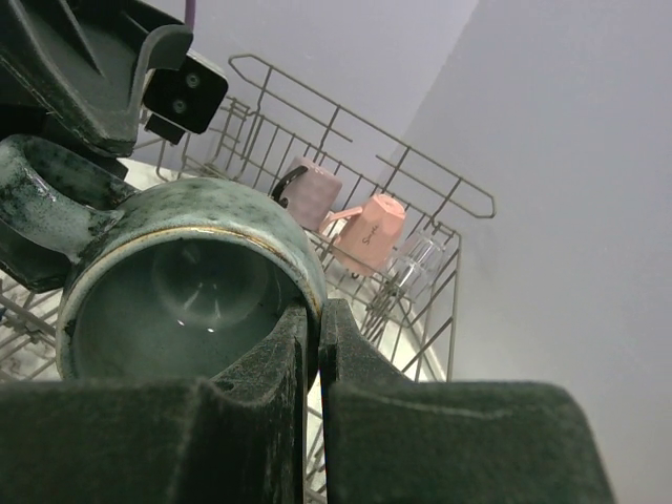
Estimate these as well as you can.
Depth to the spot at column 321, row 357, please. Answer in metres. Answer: about 0.09 metres
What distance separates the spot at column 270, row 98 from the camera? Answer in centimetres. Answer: about 71 centimetres
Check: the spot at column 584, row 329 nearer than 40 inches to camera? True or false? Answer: true
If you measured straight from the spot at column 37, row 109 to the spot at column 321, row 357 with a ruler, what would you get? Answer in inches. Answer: about 7 inches
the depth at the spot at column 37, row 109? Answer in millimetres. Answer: about 181 millimetres
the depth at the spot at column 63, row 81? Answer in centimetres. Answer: about 12 centimetres
